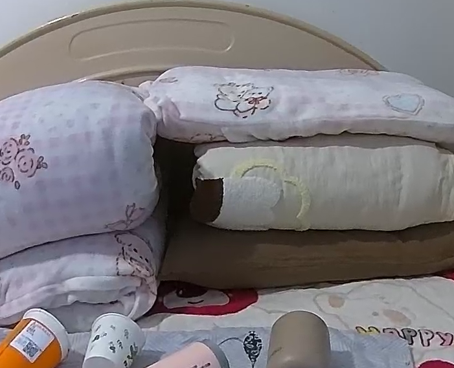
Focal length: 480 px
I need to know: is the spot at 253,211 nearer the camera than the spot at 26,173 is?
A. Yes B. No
B.
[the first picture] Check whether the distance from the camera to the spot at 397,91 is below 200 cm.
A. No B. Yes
B.
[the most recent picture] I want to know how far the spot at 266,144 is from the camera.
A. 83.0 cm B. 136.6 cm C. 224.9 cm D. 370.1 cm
A.
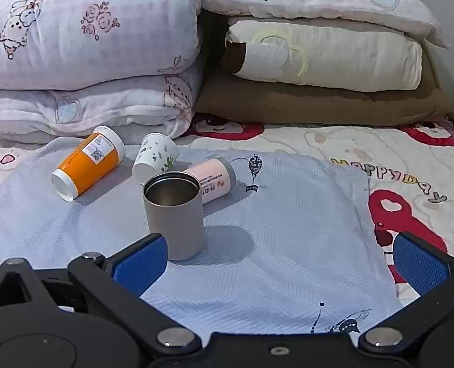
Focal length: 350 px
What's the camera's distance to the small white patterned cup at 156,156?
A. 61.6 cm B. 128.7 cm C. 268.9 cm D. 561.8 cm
A.
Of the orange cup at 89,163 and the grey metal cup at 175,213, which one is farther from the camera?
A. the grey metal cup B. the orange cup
B.
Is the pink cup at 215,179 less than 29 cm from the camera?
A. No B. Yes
A.
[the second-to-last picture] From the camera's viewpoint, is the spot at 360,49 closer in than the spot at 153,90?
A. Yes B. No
B.
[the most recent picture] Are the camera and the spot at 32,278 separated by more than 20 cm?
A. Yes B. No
B.
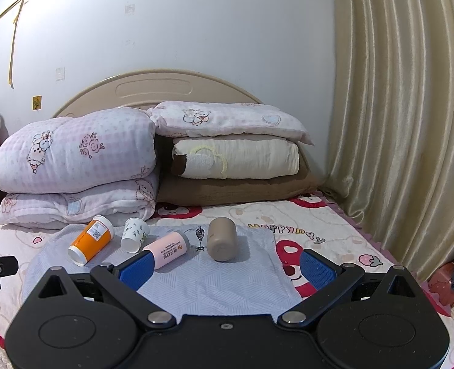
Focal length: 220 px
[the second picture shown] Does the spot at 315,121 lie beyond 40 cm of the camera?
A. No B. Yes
B.
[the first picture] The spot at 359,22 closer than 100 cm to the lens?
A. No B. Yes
A.
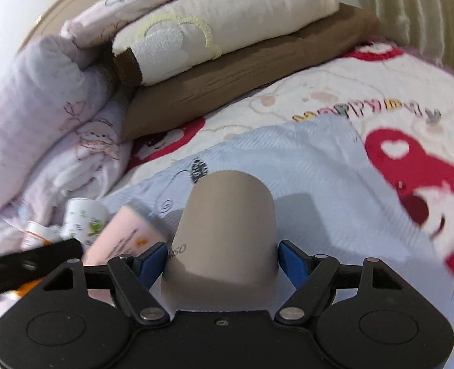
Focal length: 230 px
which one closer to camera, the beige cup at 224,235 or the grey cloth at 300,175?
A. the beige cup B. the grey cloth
A.
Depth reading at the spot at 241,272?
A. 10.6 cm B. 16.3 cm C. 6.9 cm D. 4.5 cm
A.
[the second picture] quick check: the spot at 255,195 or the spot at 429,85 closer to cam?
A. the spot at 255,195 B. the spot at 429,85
A.
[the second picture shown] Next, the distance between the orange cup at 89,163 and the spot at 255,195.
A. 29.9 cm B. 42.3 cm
A.
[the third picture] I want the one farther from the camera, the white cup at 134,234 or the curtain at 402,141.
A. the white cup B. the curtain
B.
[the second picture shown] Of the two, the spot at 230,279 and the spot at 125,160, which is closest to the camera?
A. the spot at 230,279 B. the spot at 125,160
A.
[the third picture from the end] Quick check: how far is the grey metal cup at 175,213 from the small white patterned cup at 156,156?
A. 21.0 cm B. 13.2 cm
A.
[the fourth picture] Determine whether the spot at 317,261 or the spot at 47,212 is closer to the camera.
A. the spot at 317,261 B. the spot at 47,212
A.
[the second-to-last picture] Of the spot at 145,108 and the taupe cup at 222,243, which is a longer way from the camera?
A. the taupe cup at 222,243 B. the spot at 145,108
B.
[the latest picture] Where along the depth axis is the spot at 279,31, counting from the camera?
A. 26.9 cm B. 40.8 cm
B.
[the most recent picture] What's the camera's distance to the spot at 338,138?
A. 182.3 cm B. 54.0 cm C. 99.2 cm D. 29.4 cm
D.
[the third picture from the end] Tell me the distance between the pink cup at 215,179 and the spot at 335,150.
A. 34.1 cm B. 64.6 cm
A.
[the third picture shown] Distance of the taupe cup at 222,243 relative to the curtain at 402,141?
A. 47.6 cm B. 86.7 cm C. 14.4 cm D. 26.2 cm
B.
